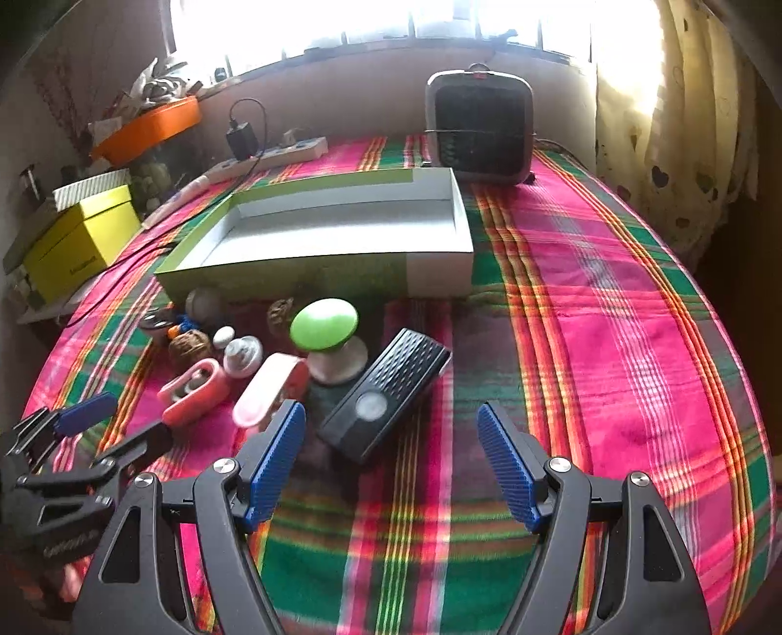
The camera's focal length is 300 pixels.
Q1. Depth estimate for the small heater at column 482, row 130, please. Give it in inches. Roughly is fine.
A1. Roughly 10 inches from the viewpoint.

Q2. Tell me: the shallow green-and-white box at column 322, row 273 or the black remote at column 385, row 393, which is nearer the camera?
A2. The black remote is in front.

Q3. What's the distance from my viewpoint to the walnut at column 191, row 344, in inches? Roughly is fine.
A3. I'd say 6 inches.

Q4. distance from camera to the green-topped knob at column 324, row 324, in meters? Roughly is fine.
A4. The camera is 0.14 meters from the green-topped knob at column 324, row 324.

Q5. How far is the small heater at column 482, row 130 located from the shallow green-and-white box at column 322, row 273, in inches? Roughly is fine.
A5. Roughly 9 inches in a straight line.

